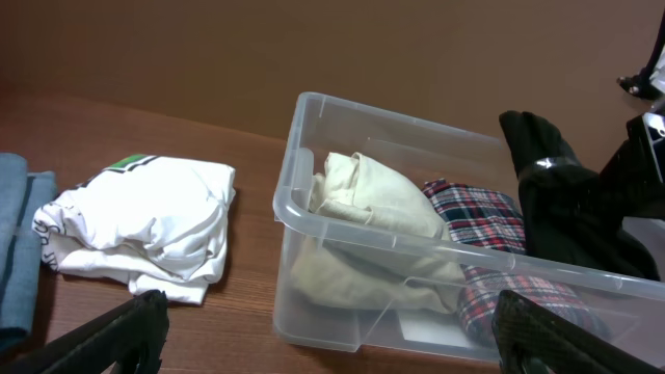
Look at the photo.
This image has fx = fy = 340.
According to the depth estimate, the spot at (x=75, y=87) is 21.8 inches from the camera.
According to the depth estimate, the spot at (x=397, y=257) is 8.5 inches from the camera.
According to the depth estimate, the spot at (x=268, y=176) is 19.5 inches from the camera.
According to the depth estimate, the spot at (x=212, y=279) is 11.5 inches from the camera.
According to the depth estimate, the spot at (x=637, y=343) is 11.3 inches from the camera.
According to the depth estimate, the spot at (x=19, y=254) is 9.8 inches from the camera.
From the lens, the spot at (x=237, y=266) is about 13.0 inches away.
